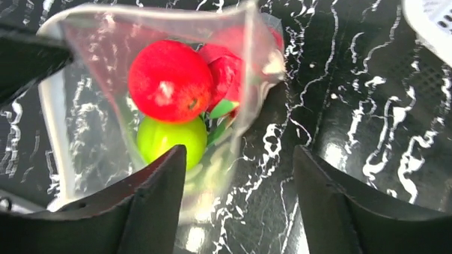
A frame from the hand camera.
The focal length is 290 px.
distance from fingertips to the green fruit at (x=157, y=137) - 18 centimeters.
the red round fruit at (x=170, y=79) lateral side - Left.
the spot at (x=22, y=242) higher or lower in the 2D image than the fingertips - Lower.
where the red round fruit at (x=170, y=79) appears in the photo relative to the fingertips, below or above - Above.
